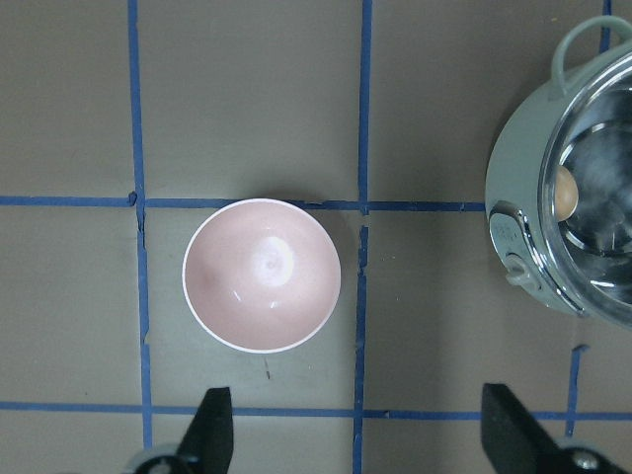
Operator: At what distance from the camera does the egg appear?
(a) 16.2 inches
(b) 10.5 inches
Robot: (a) 16.2 inches
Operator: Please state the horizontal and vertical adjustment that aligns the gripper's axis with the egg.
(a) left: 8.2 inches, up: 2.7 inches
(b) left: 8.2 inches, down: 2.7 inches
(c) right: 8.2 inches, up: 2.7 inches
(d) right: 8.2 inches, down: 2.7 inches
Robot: (c) right: 8.2 inches, up: 2.7 inches
